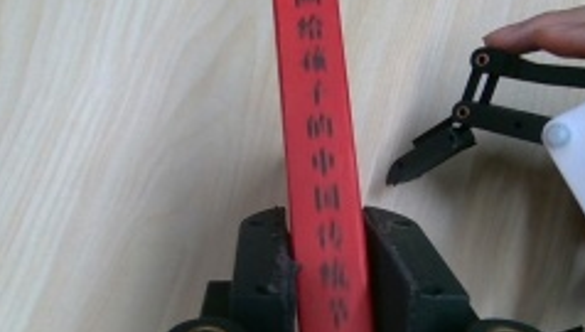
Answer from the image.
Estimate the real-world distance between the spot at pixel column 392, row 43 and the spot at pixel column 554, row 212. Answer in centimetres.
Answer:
I get 12.1 cm.
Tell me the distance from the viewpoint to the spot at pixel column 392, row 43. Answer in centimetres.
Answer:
Around 29.4 cm.
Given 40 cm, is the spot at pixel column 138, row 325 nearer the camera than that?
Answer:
Yes
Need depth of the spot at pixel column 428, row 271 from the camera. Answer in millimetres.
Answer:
Approximately 80 mm.
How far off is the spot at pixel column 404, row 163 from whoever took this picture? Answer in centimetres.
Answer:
Close to 25.7 cm.
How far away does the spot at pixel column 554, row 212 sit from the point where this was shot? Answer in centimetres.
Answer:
I'd say 27.1 cm.
